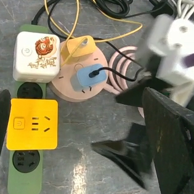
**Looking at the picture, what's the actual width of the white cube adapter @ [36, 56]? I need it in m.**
0.059 m.

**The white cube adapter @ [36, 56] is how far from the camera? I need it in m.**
0.309 m.

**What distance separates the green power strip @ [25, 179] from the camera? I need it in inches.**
12.7 in.

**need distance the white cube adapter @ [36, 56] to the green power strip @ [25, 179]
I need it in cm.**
16.6 cm.

